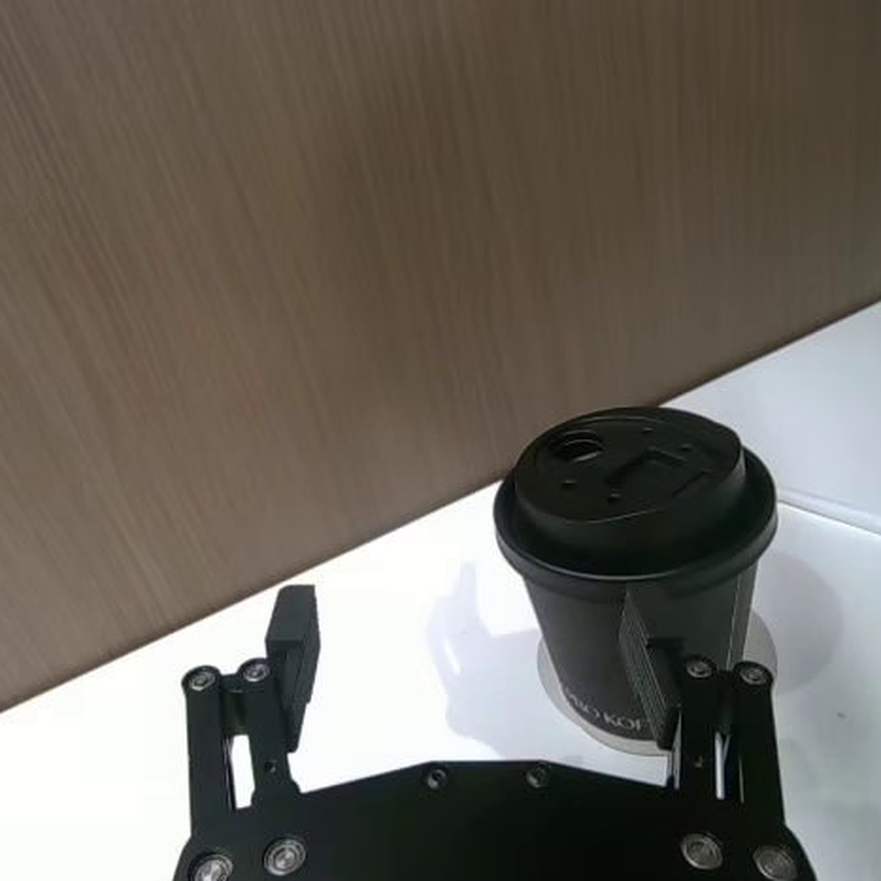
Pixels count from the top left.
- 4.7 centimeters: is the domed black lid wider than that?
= Yes
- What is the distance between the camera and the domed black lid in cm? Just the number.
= 21.2
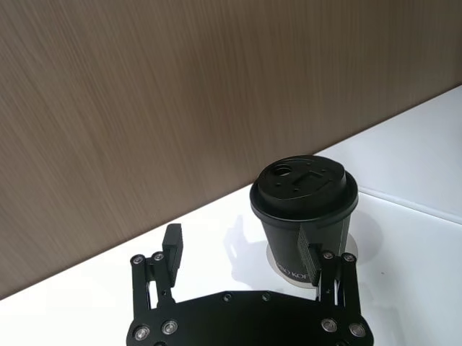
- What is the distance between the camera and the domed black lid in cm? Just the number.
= 21.0
